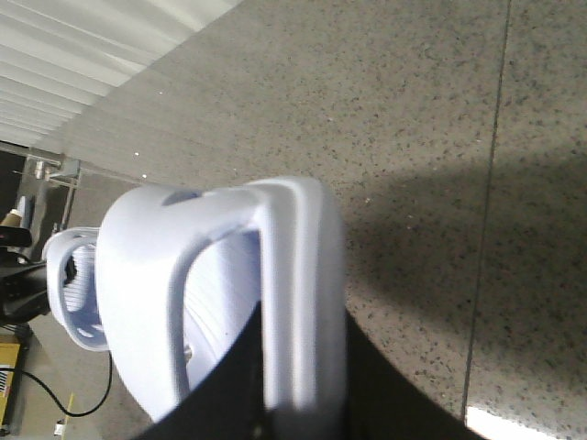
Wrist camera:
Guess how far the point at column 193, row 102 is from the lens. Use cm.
approx. 67.8 cm
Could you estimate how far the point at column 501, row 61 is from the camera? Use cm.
approx. 28.5 cm
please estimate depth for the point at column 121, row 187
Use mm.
approx. 872 mm
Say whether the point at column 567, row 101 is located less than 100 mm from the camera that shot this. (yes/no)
no
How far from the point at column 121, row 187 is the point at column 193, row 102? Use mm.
approx. 290 mm
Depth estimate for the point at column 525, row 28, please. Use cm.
approx. 27.7 cm
